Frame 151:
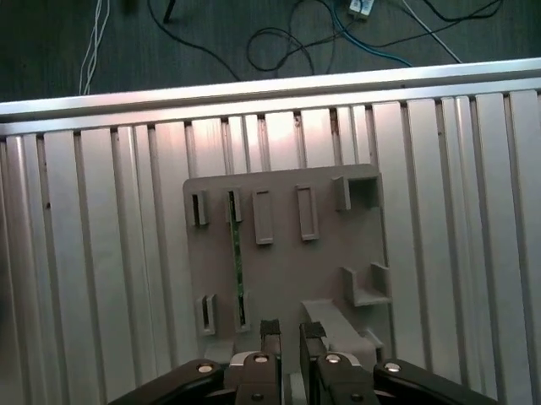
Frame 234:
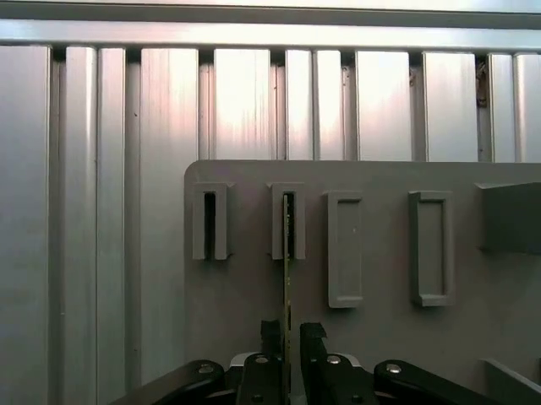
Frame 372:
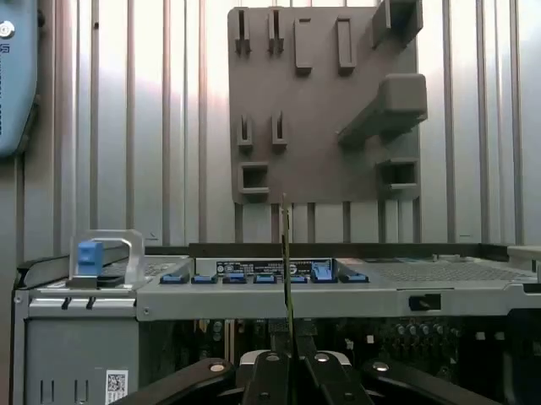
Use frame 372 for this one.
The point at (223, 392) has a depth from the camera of 10.3 cm.
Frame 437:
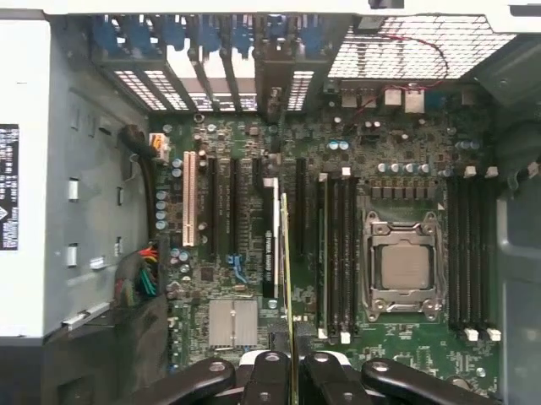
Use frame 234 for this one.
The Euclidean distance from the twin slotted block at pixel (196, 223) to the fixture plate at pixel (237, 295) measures 4.6 cm.
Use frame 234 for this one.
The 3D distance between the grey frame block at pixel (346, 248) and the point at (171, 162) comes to 10.3 cm.
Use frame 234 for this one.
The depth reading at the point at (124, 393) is 17.6 cm.
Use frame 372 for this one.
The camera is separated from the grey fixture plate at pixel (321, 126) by 36.7 cm.
